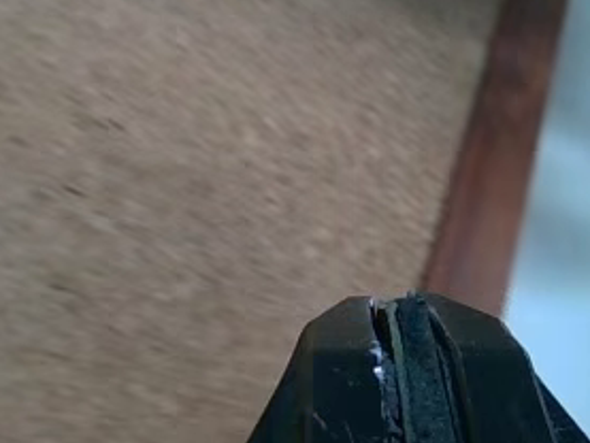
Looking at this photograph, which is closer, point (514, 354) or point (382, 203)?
point (514, 354)

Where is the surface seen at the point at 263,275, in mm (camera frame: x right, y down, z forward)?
(-7, 11, 175)

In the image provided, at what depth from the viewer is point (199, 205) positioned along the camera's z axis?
18.1 centimetres

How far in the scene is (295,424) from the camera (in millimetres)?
67

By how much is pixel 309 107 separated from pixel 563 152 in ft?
0.231

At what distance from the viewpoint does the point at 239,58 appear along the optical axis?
8.26 inches

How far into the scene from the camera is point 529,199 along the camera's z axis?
21.0 cm

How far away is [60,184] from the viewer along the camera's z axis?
175mm

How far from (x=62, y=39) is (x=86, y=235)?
0.055 meters

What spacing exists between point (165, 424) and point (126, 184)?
0.179 ft

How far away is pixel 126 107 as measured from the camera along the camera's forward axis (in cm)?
19.2

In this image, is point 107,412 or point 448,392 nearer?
point 448,392

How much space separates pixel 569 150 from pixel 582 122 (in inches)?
0.52

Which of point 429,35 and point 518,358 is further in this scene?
point 429,35

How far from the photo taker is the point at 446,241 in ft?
0.636

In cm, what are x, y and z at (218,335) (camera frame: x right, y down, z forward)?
(-1.5, 2.2, 16.4)

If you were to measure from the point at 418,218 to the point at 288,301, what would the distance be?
0.135 feet

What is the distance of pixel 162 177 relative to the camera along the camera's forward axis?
183 mm

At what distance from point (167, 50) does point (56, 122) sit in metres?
0.036

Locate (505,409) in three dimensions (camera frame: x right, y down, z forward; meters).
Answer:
(0.017, 0.015, 0.068)

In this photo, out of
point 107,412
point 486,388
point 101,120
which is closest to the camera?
point 486,388

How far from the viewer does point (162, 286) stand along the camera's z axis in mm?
167

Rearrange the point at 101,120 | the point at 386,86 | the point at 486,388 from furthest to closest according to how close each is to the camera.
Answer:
the point at 386,86
the point at 101,120
the point at 486,388
